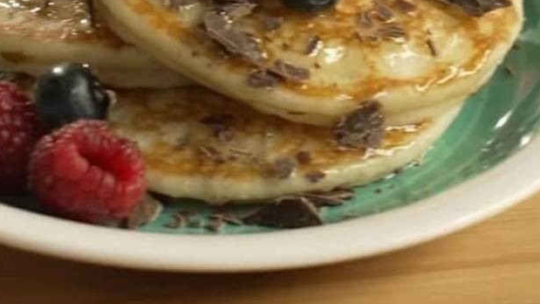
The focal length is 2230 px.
Q1. Find the true width of the raspberry at (x=87, y=173). Report lengths in centimeters.
A1. 2.1 centimetres

Q2. Camera-to-raspberry at (x=87, y=173) range? Report lengths in centimeters.
A2. 39.0 centimetres

